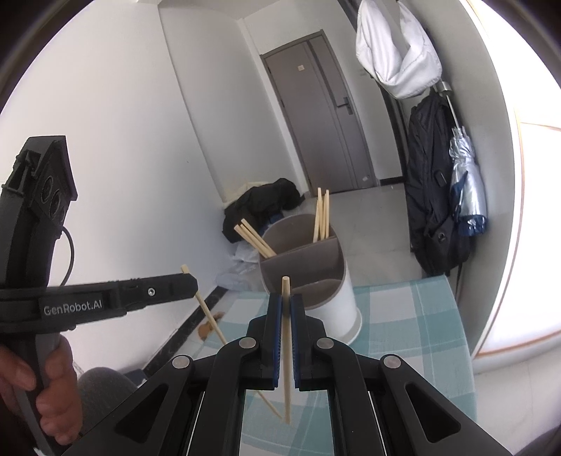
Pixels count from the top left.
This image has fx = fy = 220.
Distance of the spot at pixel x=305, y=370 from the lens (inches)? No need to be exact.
Roughly 3 in.
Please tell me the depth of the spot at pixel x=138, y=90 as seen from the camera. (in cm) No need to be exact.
Roughly 79 cm.
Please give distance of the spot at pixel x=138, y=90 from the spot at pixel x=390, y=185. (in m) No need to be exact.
My estimate is 2.49 m.
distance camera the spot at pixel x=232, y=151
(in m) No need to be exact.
That's 1.55 m.
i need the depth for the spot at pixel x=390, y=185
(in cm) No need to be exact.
220 cm from the camera.
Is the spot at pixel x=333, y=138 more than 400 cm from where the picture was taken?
Nope.
